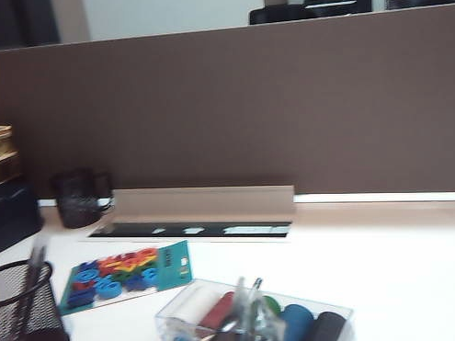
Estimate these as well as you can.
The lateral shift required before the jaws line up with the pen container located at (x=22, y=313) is 10.6 inches to the left.
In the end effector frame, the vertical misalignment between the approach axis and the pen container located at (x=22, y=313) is 11.6 inches down.
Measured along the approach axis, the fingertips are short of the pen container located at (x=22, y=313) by 8.1 inches.
